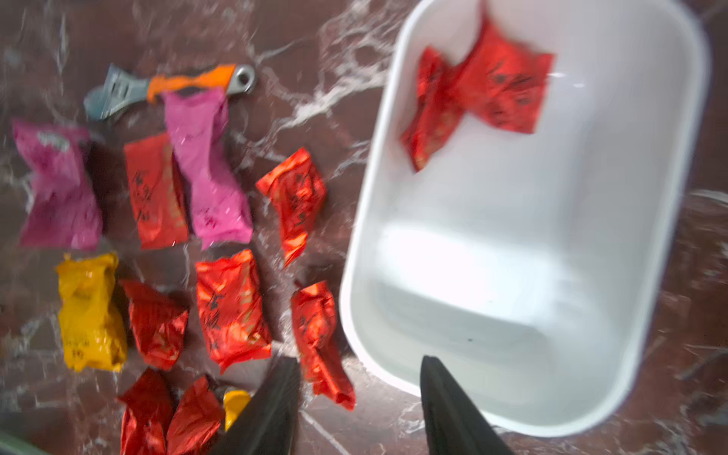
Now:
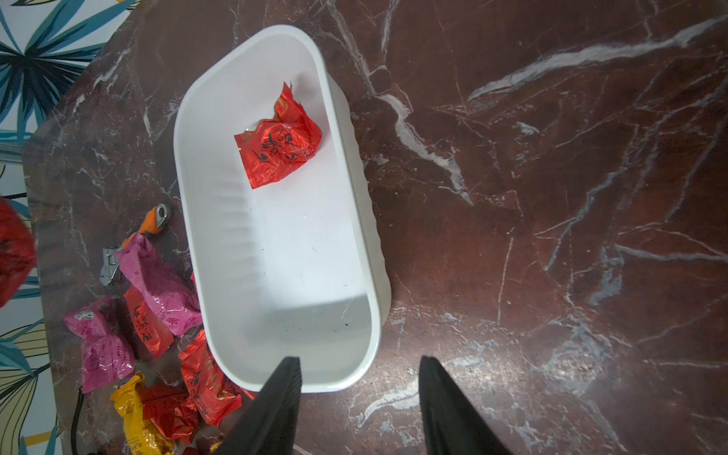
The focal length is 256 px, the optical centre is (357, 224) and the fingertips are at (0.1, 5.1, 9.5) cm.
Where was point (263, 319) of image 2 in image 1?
[367, 286]
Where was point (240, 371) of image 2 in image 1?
[362, 338]
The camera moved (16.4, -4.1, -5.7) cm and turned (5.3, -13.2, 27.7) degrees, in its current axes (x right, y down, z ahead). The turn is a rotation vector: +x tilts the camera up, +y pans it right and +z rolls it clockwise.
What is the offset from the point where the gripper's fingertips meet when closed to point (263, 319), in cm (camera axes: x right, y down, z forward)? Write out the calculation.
Same point in image 1: (367, 286)
Lens distortion: small
Without the rotation = (367, 286) rotated by (-5.3, 13.2, -27.7) degrees = (463, 287)
Parallax in x = 463 - 263 = 200 px
Pixels from centre = 463 - 357 = 106 px
Depth = (focal length * move right - pixels from centre * move ahead) / parallax = (256 * 16.4 - 106 * (-5.7)) / 200 = (4198.4 - (-604.2)) / 200 = 4802.6 / 200 = 24.0 cm
Right of the camera ~ -8.8 cm
Down from the camera ~ 8.3 cm
Offset = (right, down, depth) - fingertips = (-8.8, 8.3, 24.0) - (0.1, 5.1, 9.5) = (-8.9, 3.2, 14.5) cm
Between the fingers? no
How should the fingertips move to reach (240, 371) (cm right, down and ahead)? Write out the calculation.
Same point in image 1: (362, 338)
Lens distortion: small
Without the rotation = (362, 338) rotated by (-5.3, 13.2, -27.7) degrees = (487, 342)
Parallax in x = 487 - 240 = 247 px
Pixels from centre = 487 - 357 = 130 px
Depth = (focal length * move right - pixels from centre * move ahead) / parallax = (256 * 16.4 - 130 * (-5.7)) / 247 = (4198.4 - (-741)) / 247 = 4939.4 / 247 = 20.0 cm
Right of the camera ~ -9.1 cm
Down from the camera ~ 10.7 cm
Offset = (right, down, depth) - fingertips = (-9.1, 10.7, 20.0) - (0.1, 5.1, 9.5) = (-9.2, 5.6, 10.5) cm
Between the fingers? no
